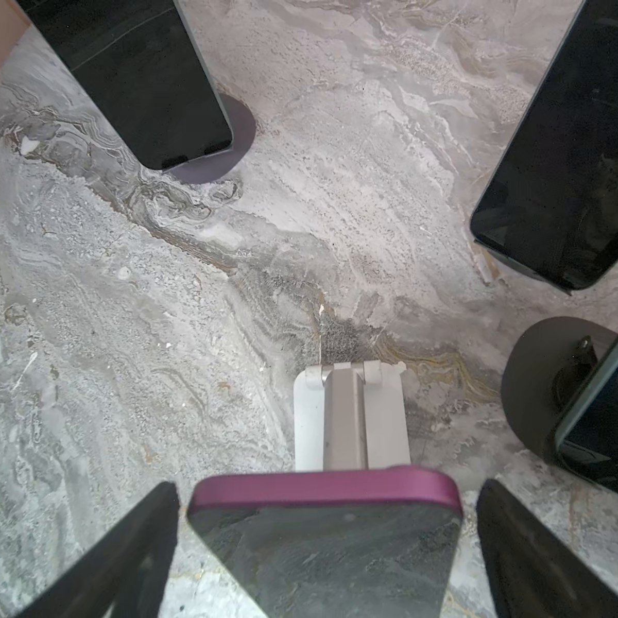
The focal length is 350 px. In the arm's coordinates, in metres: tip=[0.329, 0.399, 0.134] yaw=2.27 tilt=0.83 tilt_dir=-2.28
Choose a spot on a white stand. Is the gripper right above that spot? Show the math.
White stand: at (348, 406)
Spot straight below the gripper: (322, 499)
Offset right in the image ~ 0.000 m
Offset up in the image ~ 0.029 m
Image right, in the arm's axes = (cos(yaw), sin(yaw)) = (cos(2.27), sin(2.27)) = (-0.644, 0.765)
Image up, in the arm's axes = (-sin(yaw), cos(yaw)) = (-0.765, -0.644)
Move = offset right * image right + offset up * image up = 0.000 * (-0.644, 0.765) + 0.029 * (-0.765, -0.644) = (-0.022, -0.019) m
New position = tip + move = (0.329, 0.399) + (-0.022, -0.019) = (0.307, 0.380) m
Distance to move = sqrt((-0.022)**2 + (-0.019)**2) = 0.029 m
Lined up (within 0.02 m)? 0.029 >= 0.02, so no
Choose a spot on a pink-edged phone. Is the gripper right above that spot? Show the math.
Pink-edged phone: at (331, 544)
Spot straight below the gripper: (322, 499)
Offset right in the image ~ 0.002 m
Offset up in the image ~ -0.011 m
Image right, in the arm's axes = (cos(yaw), sin(yaw)) = (cos(2.27), sin(2.27)) = (-0.644, 0.765)
Image up, in the arm's axes = (-sin(yaw), cos(yaw)) = (-0.765, -0.644)
Move = offset right * image right + offset up * image up = 0.002 * (-0.644, 0.765) + (-0.011) * (-0.765, -0.644) = (0.007, 0.009) m
New position = tip + move = (0.329, 0.399) + (0.007, 0.009) = (0.336, 0.408) m
Distance to move = sqrt(0.007**2 + 0.009**2) = 0.011 m
Lined up (within 0.02 m)? 0.011 < 0.02, so yes
